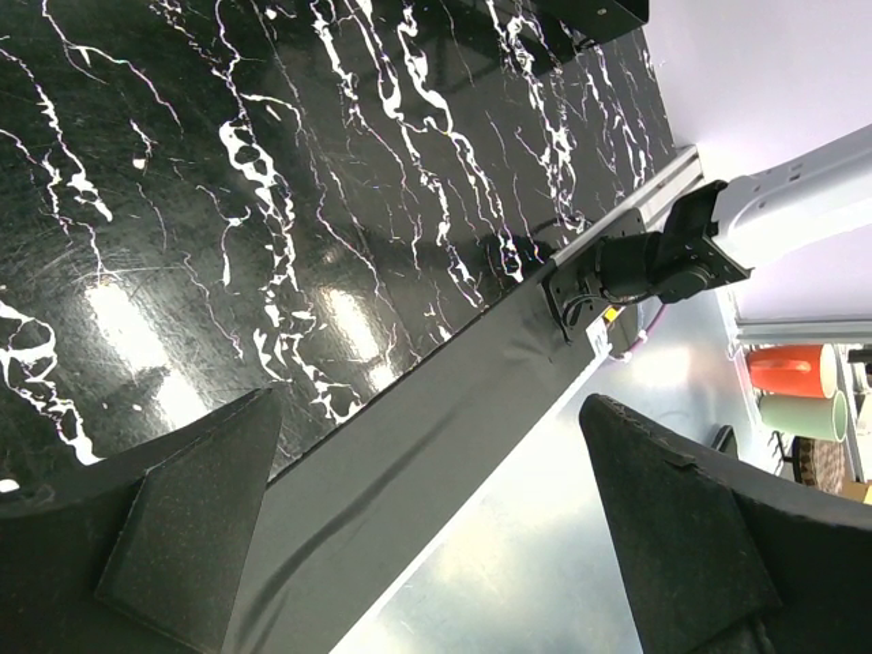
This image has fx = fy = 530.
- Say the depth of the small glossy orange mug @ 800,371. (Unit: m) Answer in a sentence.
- Seen from the camera, the small glossy orange mug @ 800,371 lies at a depth of 0.768 m.
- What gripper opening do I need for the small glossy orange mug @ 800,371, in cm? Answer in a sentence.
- A gripper closing on the small glossy orange mug @ 800,371 needs an opening of about 7.3 cm.
